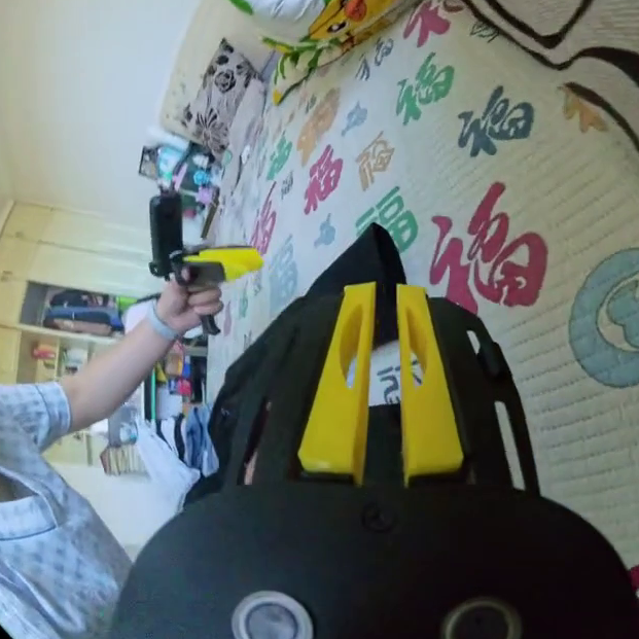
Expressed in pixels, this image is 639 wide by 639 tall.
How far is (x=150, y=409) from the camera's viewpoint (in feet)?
10.809

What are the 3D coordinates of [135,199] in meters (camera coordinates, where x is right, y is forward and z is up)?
(-2.506, 3.299, 1.487)

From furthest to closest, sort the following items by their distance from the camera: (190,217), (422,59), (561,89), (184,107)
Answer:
1. (190,217)
2. (184,107)
3. (422,59)
4. (561,89)

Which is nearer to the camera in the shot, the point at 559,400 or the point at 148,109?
the point at 559,400

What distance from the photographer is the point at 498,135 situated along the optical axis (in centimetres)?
24.3

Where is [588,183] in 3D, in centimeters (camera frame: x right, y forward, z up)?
(23.1, 16.3, 11.8)

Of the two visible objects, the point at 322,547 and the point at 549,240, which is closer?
the point at 322,547

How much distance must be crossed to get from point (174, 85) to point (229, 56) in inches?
30.43

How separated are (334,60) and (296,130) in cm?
26.0

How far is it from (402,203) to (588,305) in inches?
10.89

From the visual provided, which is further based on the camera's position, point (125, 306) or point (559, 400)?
point (125, 306)

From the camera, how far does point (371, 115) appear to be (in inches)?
18.39

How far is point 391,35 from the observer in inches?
17.39

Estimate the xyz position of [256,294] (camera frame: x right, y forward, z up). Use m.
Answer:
(-0.186, 0.855, 0.070)

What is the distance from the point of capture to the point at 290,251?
0.676 m

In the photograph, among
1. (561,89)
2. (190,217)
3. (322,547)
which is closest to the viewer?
(322,547)

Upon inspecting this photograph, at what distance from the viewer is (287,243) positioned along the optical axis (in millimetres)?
701

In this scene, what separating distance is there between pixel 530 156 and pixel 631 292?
0.170 meters

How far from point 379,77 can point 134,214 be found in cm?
423.7

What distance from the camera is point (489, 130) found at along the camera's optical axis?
253mm

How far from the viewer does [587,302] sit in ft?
0.562

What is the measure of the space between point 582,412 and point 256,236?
0.983 meters

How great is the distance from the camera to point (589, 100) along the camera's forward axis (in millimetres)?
145
